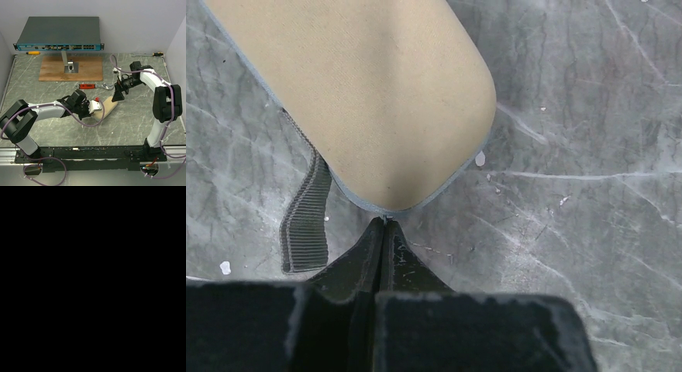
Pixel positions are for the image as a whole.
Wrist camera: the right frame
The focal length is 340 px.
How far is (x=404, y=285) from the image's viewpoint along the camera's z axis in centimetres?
7.7

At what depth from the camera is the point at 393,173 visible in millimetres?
111

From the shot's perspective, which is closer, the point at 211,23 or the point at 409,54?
the point at 409,54

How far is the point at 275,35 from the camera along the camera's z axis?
10.2 cm

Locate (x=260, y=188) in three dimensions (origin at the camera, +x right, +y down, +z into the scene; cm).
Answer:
(-8.9, 0.1, 16.2)

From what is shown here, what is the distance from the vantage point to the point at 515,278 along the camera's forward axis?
0.173 meters

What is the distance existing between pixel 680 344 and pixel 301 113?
0.211 metres

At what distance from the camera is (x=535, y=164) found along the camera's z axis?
6.65 inches

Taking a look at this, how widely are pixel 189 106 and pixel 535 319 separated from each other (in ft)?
0.621

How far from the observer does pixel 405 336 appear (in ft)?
0.101

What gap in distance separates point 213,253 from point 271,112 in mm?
81

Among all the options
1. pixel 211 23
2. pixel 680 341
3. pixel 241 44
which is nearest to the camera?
pixel 241 44

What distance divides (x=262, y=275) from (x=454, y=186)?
11.0 cm

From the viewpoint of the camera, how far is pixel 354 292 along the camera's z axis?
7.1cm

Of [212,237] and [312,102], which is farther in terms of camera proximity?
[212,237]

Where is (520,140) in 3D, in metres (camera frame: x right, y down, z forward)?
(0.042, -0.022, 0.168)

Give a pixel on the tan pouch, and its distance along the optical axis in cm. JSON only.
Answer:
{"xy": [384, 93], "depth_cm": 10.6}

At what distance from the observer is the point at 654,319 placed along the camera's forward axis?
0.587 feet
